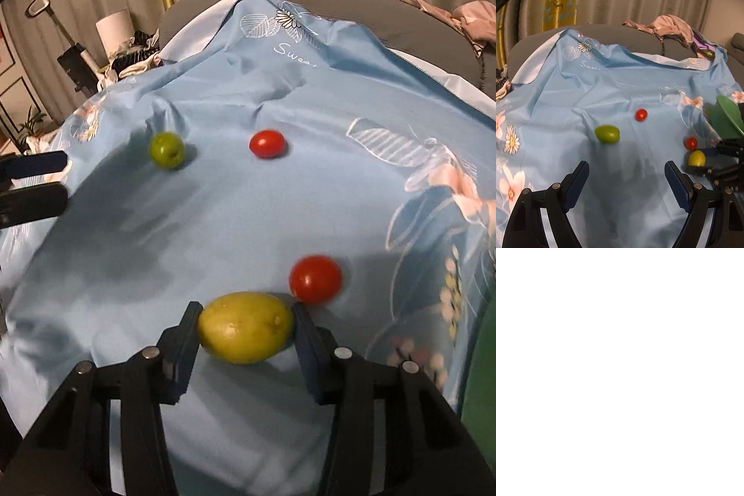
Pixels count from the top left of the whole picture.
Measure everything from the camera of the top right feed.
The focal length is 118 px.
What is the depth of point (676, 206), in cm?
14.6
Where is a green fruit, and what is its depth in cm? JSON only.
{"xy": [607, 134], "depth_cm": 18.9}
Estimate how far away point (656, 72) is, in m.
0.467
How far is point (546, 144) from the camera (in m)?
0.164
